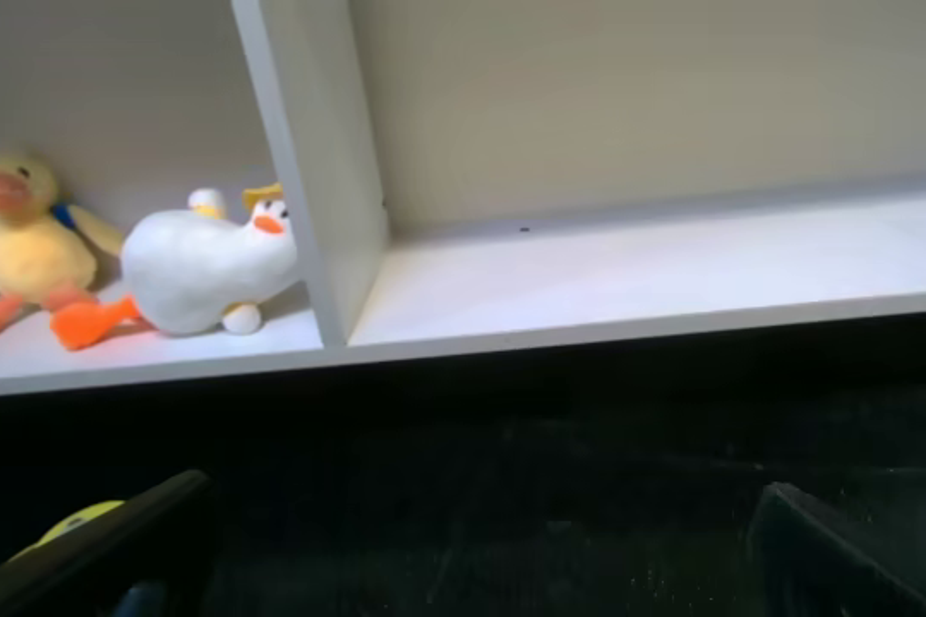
What is the depth value of the white duck plush seen at (208, 266)?
a) 15.9 centimeters
b) 22.7 centimeters
c) 32.4 centimeters
=> c) 32.4 centimeters
Does the TCP fall short of the yellow duck plush seen at (40, 263) after 13 centimeters along its heading?
a) No
b) Yes
=> b) Yes
How far is the divider seen at (295, 31) from my fingertips?
a) 27.3 centimeters
b) 3.8 centimeters
c) 14.2 centimeters
d) 7.4 centimeters
=> a) 27.3 centimeters
The white duck plush seen at (208, 266) is on the left or the right of the end effector?
a) left
b) right
=> a) left
left or right of the gripper, the yellow duck plush seen at (40, 263)?
a) right
b) left
=> b) left
